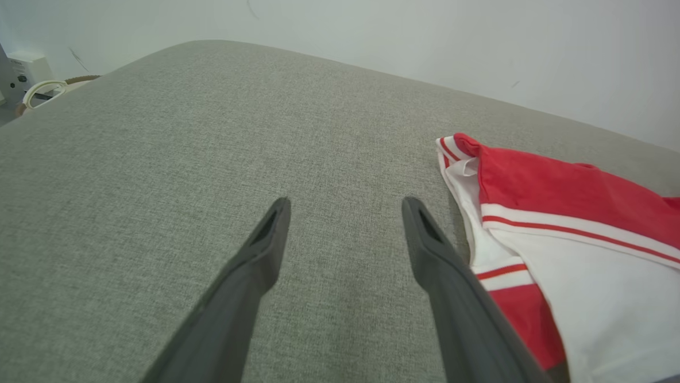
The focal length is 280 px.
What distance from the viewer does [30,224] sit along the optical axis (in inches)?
5.75

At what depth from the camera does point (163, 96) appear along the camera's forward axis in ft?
0.826

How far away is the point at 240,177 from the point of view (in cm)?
19.0

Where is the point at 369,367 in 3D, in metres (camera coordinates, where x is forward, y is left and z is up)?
(0.131, -0.014, -0.086)

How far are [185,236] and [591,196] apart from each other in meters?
0.275

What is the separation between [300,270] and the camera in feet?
0.508

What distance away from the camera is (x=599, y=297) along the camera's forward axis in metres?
0.159

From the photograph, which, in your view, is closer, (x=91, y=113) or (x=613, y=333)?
(x=613, y=333)

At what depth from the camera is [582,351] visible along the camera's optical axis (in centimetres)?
13.9

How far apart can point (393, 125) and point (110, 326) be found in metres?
0.250

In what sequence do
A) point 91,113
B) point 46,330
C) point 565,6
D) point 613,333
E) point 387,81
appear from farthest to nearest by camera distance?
point 565,6, point 387,81, point 91,113, point 613,333, point 46,330

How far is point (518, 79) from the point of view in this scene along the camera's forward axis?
57.7 centimetres

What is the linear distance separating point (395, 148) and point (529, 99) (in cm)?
53.6

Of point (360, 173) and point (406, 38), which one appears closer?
point (360, 173)

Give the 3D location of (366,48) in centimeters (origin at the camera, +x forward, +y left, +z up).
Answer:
(57.4, -5.4, 29.3)

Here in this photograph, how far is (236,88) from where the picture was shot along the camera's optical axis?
279 mm

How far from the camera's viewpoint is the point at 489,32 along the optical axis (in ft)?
1.757

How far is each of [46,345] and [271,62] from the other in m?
0.329

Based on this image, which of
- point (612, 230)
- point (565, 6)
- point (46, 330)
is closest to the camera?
point (46, 330)

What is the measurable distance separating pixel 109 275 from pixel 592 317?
10.46 inches

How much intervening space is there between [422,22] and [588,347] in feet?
1.880

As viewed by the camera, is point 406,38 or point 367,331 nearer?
point 367,331

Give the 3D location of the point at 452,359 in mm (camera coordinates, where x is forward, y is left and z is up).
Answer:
(66, -28, -41)
